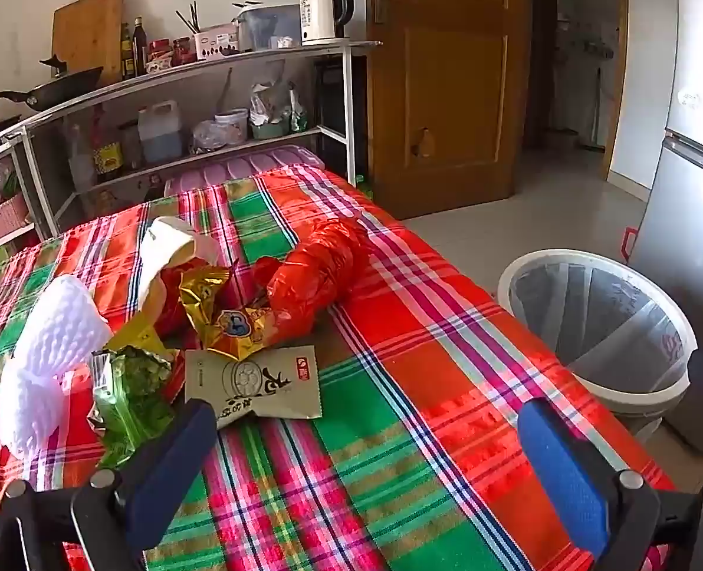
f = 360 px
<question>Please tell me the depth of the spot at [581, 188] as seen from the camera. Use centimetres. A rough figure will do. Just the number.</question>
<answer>188</answer>
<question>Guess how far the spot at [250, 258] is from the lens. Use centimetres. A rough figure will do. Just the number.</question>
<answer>32</answer>
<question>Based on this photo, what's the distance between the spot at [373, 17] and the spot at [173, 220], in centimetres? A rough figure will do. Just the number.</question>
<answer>111</answer>
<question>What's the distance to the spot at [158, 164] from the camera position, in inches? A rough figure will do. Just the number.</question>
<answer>43</answer>
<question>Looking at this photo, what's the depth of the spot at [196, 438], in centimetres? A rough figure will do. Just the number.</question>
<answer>9</answer>
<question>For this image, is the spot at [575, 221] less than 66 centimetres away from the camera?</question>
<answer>nope</answer>
